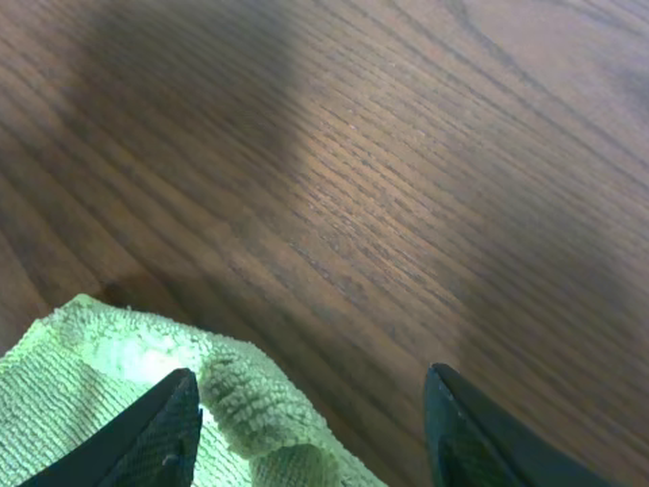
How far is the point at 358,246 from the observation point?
17.3 centimetres

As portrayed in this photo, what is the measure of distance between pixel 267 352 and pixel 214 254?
0.042m

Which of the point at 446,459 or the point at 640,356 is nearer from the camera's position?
the point at 446,459

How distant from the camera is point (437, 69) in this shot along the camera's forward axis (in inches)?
8.38

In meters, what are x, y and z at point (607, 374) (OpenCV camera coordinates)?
(0.104, 0.048, 0.166)

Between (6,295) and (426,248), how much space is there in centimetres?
15.7

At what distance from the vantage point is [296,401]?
0.119m

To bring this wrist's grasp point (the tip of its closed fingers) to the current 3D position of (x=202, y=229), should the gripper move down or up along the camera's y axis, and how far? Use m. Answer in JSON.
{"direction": "up", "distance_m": 0.040}

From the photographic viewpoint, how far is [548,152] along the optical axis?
0.201 meters

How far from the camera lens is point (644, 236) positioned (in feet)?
0.625

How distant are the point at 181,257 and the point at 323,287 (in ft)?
0.179

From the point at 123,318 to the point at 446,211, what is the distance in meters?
0.129

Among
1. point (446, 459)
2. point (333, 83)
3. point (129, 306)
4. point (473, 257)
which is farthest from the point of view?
point (333, 83)

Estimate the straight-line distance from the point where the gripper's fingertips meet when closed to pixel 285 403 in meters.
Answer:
0.024

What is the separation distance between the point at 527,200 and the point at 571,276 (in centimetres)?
3.5

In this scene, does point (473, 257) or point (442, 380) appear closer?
point (442, 380)

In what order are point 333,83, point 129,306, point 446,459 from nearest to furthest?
point 446,459, point 129,306, point 333,83

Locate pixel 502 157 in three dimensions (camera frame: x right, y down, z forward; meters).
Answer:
(0.079, -0.038, 0.197)

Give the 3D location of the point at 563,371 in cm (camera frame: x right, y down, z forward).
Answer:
(8.7, 4.7, 16.4)

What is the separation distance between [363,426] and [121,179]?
13.1 centimetres

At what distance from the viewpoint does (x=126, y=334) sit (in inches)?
5.18

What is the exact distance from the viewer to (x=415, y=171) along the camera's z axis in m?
0.189

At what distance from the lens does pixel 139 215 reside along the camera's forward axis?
16.8cm

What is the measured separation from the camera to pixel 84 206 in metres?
0.167

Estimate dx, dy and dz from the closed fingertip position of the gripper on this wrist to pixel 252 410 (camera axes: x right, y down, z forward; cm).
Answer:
(-1.4, 0.9, 1.8)

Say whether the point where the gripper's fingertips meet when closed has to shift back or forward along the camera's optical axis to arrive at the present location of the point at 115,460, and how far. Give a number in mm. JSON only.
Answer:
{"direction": "back", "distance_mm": 37}
